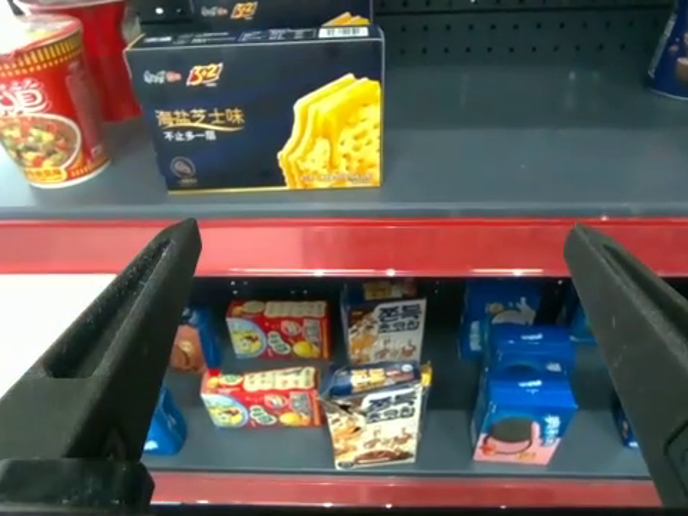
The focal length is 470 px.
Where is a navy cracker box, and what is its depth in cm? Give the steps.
Pixel: (261, 99)
Endpoints: (144, 113), (382, 105)
Apparent size = sqrt((382 - 144)^2 + (113 - 105)^2) = 238 px
Physical size: about 15.6 cm
Depth = focal length * physical size / apparent size = 470 * 15.6 / 238 = 30.8 cm
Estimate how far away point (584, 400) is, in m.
0.657
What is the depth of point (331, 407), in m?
0.512
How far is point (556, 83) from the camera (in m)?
0.484
